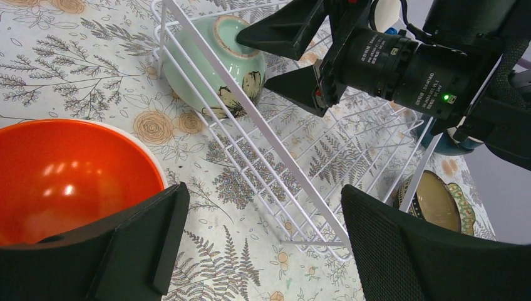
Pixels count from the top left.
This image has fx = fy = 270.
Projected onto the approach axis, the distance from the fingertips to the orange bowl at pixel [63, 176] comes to 0.04 meters.
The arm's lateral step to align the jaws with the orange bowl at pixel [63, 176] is 0.15 meters left.
